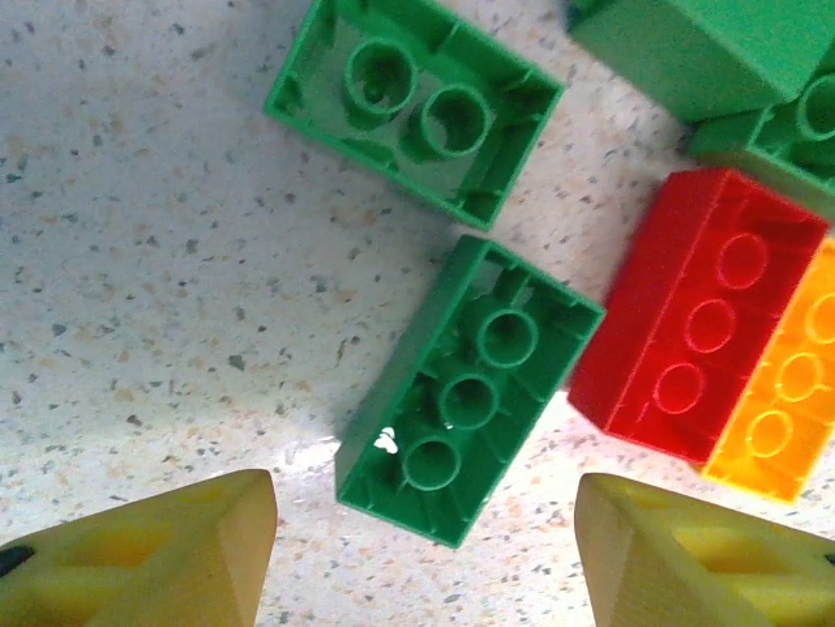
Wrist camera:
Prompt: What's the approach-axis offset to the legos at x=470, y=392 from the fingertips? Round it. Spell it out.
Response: Three centimetres

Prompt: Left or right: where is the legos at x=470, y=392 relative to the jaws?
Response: Right

